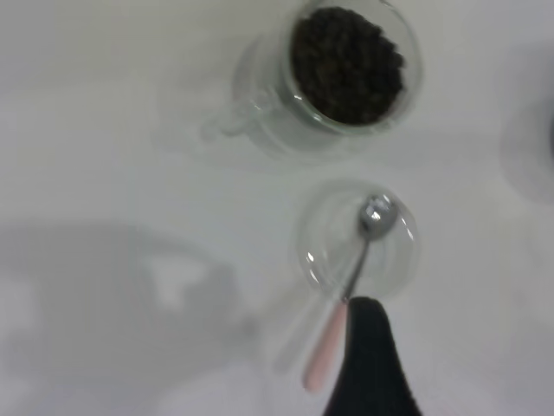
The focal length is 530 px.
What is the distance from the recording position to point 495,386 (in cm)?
40.8

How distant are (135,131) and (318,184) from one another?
0.425 ft

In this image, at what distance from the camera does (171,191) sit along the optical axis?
0.349 meters

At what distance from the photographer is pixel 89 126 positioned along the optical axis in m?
0.336

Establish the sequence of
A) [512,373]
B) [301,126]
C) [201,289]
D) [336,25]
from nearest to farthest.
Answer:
[336,25] < [201,289] < [301,126] < [512,373]

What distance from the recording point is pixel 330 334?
37.3cm

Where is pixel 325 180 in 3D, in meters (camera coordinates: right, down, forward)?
(0.031, -0.024, 0.382)

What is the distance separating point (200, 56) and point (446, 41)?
0.647ft

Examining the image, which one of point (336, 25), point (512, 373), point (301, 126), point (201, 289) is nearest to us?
point (336, 25)

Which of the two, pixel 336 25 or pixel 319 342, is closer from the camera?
pixel 336 25

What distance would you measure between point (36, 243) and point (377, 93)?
22.3 cm

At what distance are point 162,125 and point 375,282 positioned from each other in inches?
7.31

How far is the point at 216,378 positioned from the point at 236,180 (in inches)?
5.19

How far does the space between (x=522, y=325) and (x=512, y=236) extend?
0.070m

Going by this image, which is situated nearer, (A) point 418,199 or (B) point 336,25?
(B) point 336,25

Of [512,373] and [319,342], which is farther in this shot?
[512,373]

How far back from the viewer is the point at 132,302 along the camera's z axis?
13.24 inches

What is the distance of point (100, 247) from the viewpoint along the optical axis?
1.093 feet

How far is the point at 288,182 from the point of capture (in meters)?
0.373

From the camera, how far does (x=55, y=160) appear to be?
32.9 cm

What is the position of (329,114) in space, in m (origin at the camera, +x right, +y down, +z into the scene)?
(0.026, -0.056, 0.301)

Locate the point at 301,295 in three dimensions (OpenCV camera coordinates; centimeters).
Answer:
(1.3, 5.6, 36.9)

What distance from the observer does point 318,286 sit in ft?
1.224
